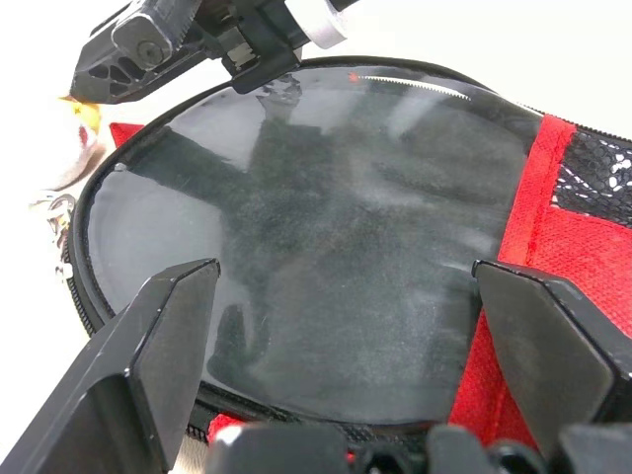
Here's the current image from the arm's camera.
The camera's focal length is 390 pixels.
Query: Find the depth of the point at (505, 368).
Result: about 9 cm
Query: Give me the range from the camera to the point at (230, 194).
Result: about 15 cm
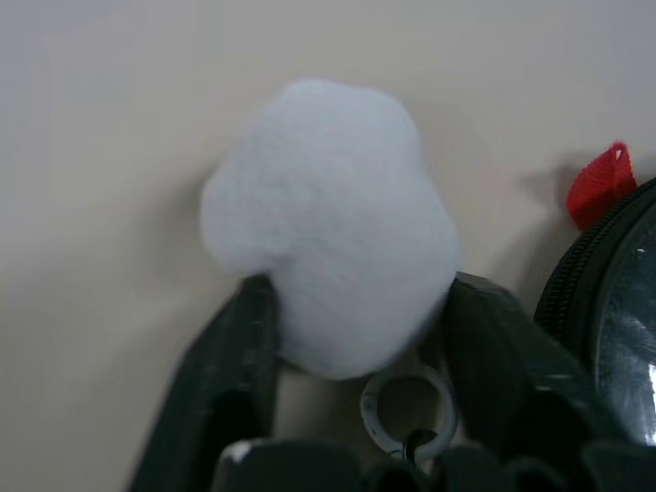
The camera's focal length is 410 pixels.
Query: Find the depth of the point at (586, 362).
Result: about 9 cm
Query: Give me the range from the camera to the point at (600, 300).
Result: about 9 cm
